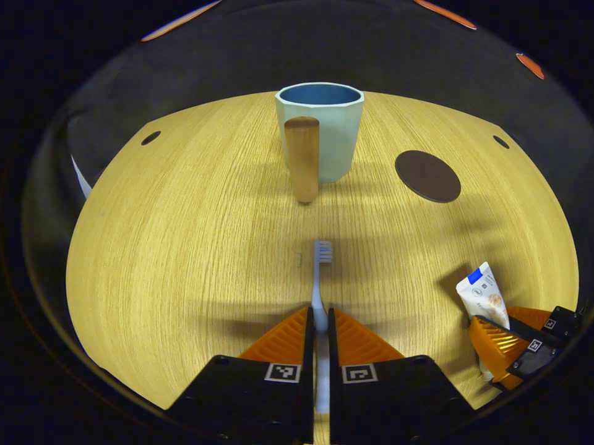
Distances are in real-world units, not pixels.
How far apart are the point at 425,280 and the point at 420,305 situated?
2.8 centimetres

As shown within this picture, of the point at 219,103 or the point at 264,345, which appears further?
the point at 219,103

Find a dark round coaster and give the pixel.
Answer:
(427, 176)

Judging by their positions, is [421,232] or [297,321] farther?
[421,232]

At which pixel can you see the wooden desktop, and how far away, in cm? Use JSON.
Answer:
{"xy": [185, 246], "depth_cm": 19.7}

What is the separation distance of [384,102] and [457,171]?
0.238 m

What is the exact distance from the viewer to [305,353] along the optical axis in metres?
0.082

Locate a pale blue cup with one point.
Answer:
(324, 133)

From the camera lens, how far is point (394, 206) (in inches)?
7.61

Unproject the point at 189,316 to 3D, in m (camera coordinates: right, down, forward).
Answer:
(-0.114, 0.107, 0.158)

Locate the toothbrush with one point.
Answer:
[320, 317]

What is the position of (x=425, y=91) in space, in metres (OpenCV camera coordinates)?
(0.295, -0.368, 0.299)

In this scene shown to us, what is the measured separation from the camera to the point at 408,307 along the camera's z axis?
0.142 meters

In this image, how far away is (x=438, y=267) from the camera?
15.4cm

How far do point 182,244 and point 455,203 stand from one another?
1.084 feet

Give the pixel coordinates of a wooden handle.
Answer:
(302, 157)

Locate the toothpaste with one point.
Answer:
[484, 291]

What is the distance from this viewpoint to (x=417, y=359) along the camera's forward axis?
0.056 metres

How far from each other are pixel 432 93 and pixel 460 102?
0.092m

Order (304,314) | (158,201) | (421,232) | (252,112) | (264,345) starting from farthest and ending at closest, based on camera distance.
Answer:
1. (252,112)
2. (158,201)
3. (421,232)
4. (304,314)
5. (264,345)

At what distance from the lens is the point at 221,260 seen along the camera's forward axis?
0.184 meters

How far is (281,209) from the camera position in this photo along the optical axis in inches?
8.14

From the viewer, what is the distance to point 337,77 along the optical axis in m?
0.320
